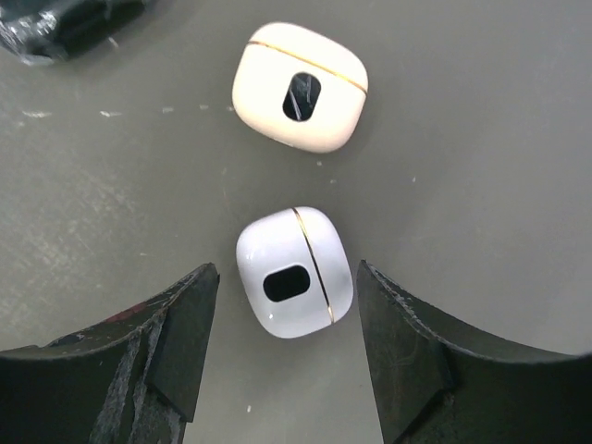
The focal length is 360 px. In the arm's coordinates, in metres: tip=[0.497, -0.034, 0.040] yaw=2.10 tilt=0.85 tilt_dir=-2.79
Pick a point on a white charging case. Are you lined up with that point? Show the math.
White charging case: pixel (294, 273)
Spot straight below the gripper: (286, 274)
Error right in the picture: about 0.003 m
Error up in the picture: about 0.001 m
Picture right, in the arm's axes = (cos(yaw), sin(yaw)) = (cos(2.10), sin(2.10)) = (-0.505, 0.863)
Picture up, in the arm's axes = (-sin(yaw), cos(yaw)) = (-0.863, -0.505)
Move = error right * picture right + error up * picture up = 0.003 * (-0.505, 0.863) + 0.001 * (-0.863, -0.505) = (-0.002, 0.002) m
New position = tip + move = (0.497, -0.034) + (-0.002, 0.002) = (0.495, -0.032) m
Distance to move = sqrt((-0.002)^2 + 0.002^2) = 0.003 m
Lined up (within 0.02 m)? 0.003 < 0.02, so yes
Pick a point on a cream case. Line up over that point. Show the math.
Cream case: pixel (300, 86)
Spot straight below the gripper: (286, 274)
Error right in the picture: about 0.003 m
Error up in the picture: about 0.073 m
Picture right, in the arm's axes = (cos(yaw), sin(yaw)) = (cos(2.10), sin(2.10)) = (-0.505, 0.863)
Picture up, in the arm's axes = (-sin(yaw), cos(yaw)) = (-0.863, -0.505)
Move = error right * picture right + error up * picture up = 0.003 * (-0.505, 0.863) + 0.073 * (-0.863, -0.505) = (-0.065, -0.034) m
New position = tip + move = (0.497, -0.034) + (-0.065, -0.034) = (0.432, -0.068) m
Distance to move = sqrt((-0.065)^2 + (-0.034)^2) = 0.073 m
Lined up already (within 0.02 m)? 0.073 >= 0.02, so no
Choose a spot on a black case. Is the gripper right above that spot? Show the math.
Black case: pixel (65, 23)
Spot straight below the gripper: (286, 274)
Error right in the picture: about -0.081 m
Error up in the picture: about 0.090 m
Picture right, in the arm's axes = (cos(yaw), sin(yaw)) = (cos(2.10), sin(2.10)) = (-0.505, 0.863)
Picture up, in the arm's axes = (-sin(yaw), cos(yaw)) = (-0.863, -0.505)
Move = error right * picture right + error up * picture up = -0.081 * (-0.505, 0.863) + 0.090 * (-0.863, -0.505) = (-0.037, -0.115) m
New position = tip + move = (0.497, -0.034) + (-0.037, -0.115) = (0.460, -0.149) m
Distance to move = sqrt((-0.037)^2 + (-0.115)^2) = 0.121 m
Lined up (within 0.02 m)? 0.121 >= 0.02, so no
